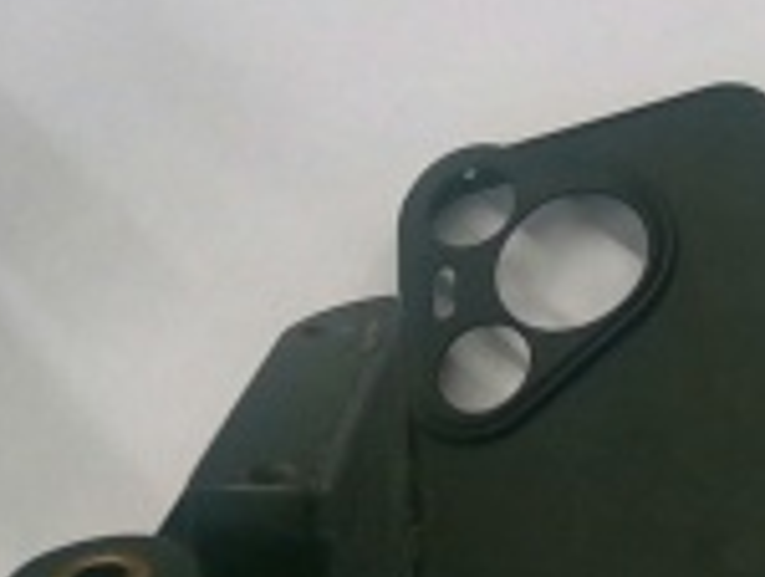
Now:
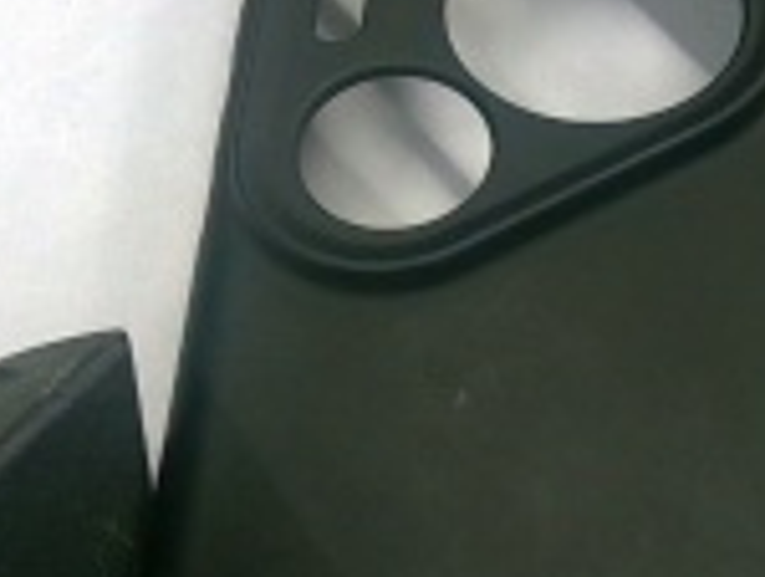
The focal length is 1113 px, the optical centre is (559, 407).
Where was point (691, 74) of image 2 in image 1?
[641, 271]
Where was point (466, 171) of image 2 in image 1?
[530, 359]
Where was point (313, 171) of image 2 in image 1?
[451, 381]
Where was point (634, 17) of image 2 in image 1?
[607, 245]
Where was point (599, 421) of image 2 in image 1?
[600, 481]
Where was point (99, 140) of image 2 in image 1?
hidden
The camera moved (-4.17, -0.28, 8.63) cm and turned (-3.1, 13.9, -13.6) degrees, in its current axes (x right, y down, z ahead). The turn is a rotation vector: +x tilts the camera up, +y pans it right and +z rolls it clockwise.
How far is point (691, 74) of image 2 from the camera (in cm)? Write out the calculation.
Same point in image 1: (641, 271)
Lens distortion: small
Corrected for the turn = (641, 271) rotated by (3.1, -13.9, 13.6) degrees = (409, 200)
Shift in x = 409 - 691 = -282 px
Pixels from centre = 409 - 559 = -150 px
Depth = (focal length · move right - pixels from centre · move ahead) / shift = (1113 · (-4.17) - (-150) · 8.63) / (-282) = (-4641.21 - (-1294.5)) / (-282) = -3346.71 / (-282) = 11.9 cm
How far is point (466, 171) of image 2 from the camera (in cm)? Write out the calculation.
Same point in image 1: (530, 359)
Lens distortion: small
Corrected for the turn = (530, 359) rotated by (3.1, -13.9, 13.6) degrees = (275, 257)
Shift in x = 275 - 466 = -191 px
Pixels from centre = 275 - 559 = -284 px
Depth = (focal length · move right - pixels from centre · move ahead) / shift = (1113 · (-4.17) - (-284) · 8.63) / (-191) = (-4641.21 - (-2450.92)) / (-191) = -2190.29 / (-191) = 11.5 cm
